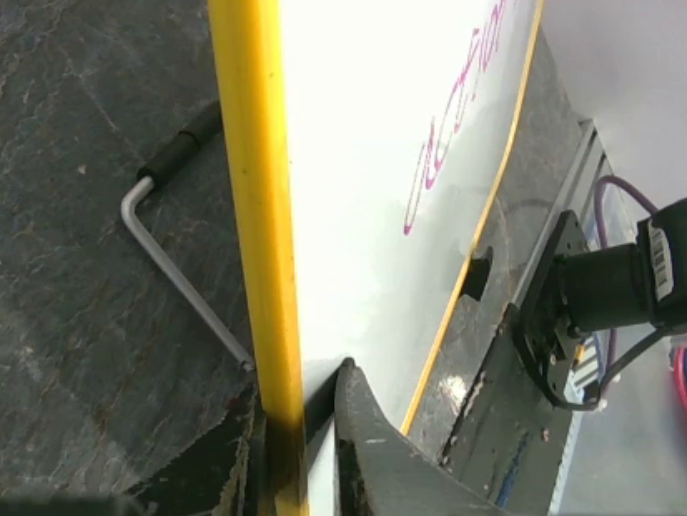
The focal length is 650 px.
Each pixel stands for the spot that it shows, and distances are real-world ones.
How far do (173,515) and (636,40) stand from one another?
74.5 centimetres

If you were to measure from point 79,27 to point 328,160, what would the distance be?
0.550ft

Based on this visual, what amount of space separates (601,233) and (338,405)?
24.06 inches

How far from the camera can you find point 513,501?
0.401 m

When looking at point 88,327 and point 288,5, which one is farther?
point 88,327

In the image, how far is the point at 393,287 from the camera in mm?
173

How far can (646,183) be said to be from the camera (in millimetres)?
774

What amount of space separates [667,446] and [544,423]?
0.331 m

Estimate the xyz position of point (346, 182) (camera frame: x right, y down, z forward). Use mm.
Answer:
(0, -13, 112)

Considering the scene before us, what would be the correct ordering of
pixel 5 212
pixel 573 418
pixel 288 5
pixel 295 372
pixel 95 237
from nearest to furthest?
pixel 288 5
pixel 295 372
pixel 5 212
pixel 95 237
pixel 573 418

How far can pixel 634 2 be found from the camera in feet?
2.228

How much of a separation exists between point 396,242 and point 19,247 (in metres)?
0.113

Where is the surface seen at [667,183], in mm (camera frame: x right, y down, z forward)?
(369, -84, 766)

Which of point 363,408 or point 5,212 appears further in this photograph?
point 5,212

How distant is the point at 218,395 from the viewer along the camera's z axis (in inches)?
9.35

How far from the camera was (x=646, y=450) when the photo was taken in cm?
63.8

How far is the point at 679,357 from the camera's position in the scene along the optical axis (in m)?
0.804

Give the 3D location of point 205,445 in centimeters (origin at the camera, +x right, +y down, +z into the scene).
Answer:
(-2.2, 3.0, 10.1)

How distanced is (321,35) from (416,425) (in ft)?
0.910

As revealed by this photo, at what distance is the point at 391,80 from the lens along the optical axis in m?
0.127

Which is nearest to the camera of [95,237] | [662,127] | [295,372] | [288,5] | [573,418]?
[288,5]

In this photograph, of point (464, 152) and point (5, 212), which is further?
point (464, 152)

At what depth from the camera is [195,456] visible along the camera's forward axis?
0.312ft
